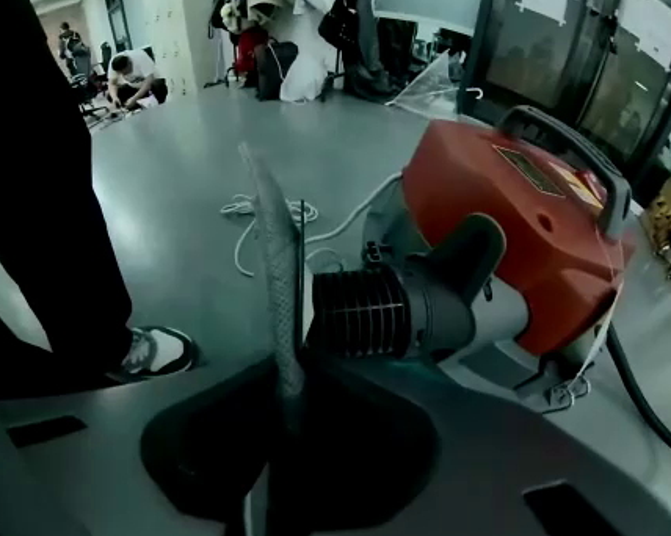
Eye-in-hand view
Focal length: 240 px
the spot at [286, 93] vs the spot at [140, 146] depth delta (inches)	16.5
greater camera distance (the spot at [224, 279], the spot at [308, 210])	spot at [308, 210]
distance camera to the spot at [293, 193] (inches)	32.1
